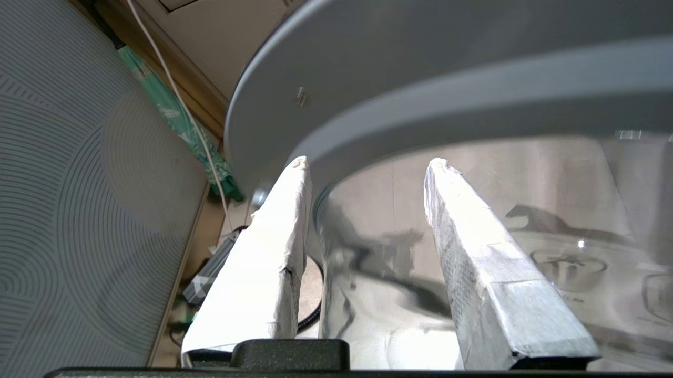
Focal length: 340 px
**I want to know how far the point at (216, 158) is from the camera. (Unit: m) Roughly is fine.**
1.2

